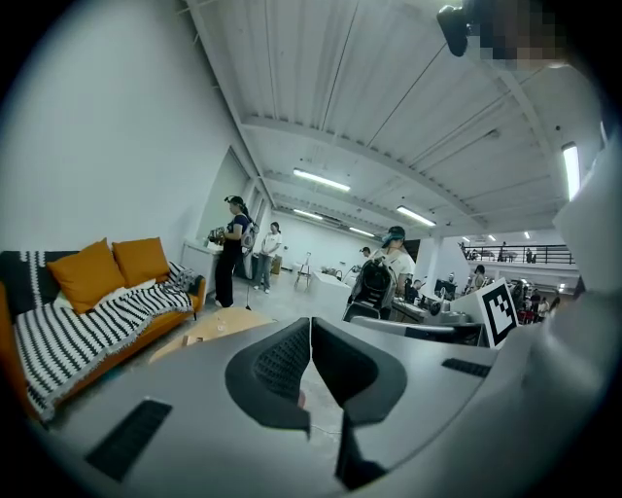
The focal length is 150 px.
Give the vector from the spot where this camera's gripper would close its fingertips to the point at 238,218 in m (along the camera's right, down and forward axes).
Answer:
(-0.938, -0.409, 1.770)

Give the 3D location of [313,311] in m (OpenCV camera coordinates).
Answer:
(0.123, 1.367, 2.847)

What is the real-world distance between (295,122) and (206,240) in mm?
2177

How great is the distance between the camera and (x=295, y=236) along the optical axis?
473.0 cm

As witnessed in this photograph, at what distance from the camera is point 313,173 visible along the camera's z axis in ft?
9.002

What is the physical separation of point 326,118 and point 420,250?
195.01 inches

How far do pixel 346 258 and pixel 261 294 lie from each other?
2955 millimetres

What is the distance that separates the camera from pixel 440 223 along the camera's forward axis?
342.8 centimetres

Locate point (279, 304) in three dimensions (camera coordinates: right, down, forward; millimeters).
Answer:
(-539, 1165, 2705)

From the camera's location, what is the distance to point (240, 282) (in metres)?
3.236

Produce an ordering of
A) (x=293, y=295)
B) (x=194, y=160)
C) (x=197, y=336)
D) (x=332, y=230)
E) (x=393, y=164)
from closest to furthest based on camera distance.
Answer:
(x=197, y=336)
(x=194, y=160)
(x=393, y=164)
(x=293, y=295)
(x=332, y=230)

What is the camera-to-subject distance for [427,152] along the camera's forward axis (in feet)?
5.154

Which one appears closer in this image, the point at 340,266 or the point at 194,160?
the point at 194,160

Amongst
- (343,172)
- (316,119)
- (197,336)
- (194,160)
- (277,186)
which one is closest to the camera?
(197,336)

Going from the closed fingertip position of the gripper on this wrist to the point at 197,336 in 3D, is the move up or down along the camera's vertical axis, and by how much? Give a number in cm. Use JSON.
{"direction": "down", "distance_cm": 49.3}

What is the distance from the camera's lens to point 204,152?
60.78 inches

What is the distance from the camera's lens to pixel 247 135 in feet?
6.894

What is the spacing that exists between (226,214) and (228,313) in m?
2.697

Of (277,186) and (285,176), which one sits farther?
(277,186)

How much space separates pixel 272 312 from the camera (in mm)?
2292

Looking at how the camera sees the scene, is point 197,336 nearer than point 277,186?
Yes

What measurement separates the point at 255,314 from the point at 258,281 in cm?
215.8

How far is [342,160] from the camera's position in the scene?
248.1 cm

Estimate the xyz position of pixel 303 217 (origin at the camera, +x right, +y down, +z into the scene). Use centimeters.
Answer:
(-12.1, -89.5, 479.3)

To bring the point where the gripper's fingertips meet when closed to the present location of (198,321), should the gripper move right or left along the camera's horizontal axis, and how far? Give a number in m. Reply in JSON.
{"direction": "left", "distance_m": 1.264}

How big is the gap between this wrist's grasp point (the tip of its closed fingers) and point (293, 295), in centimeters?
364.3

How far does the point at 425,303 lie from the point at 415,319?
0.554 metres
